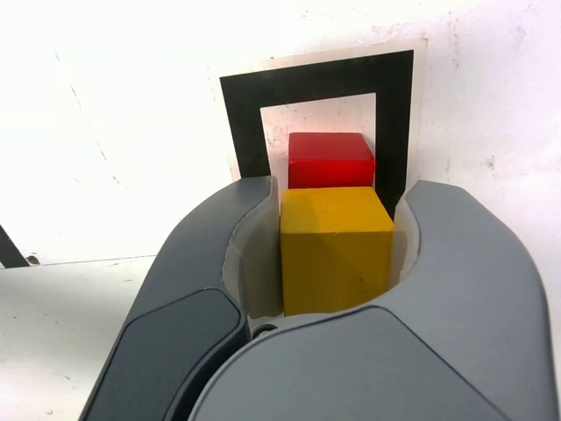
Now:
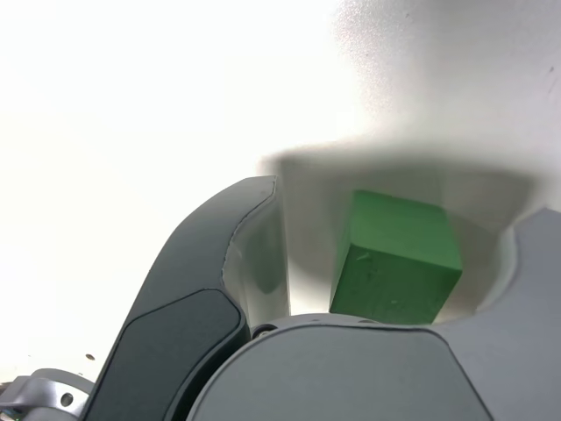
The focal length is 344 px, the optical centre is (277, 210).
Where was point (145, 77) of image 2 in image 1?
out of view
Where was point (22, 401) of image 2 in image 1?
out of view
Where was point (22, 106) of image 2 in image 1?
out of view
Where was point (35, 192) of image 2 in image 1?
out of view
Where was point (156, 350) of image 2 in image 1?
on the gripper
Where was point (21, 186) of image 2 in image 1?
out of view
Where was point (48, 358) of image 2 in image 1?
out of view
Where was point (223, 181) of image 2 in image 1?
out of view
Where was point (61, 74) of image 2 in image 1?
out of view
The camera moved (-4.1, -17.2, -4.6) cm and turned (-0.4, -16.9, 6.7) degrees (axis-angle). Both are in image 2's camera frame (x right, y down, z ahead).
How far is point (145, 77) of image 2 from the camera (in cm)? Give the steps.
Match in image 1: out of view, so can't triangulate
Depth ~ 14.4 cm
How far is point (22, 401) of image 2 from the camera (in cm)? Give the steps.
Match in image 1: out of view, so can't triangulate
Depth ~ 32.6 cm
